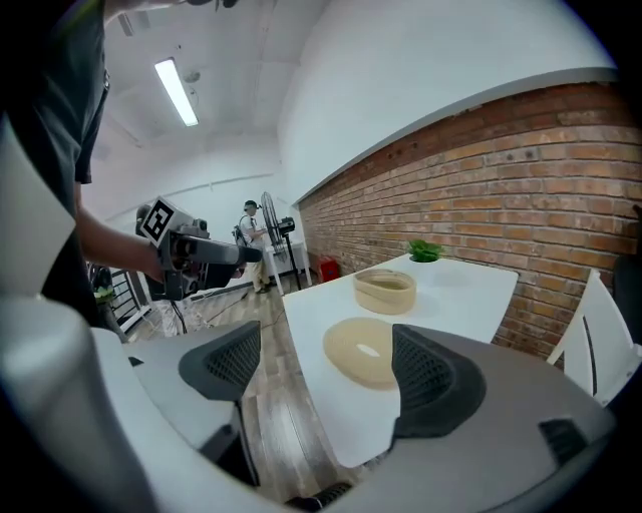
- camera distance difference pixel (279, 352) vs the box at (385, 289) (inches): 31.3
- depth to the lid at (363, 351) (inches): 11.8
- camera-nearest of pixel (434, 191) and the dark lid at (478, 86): Not in view
- pixel (383, 386) distance to camera (inches): 8.1
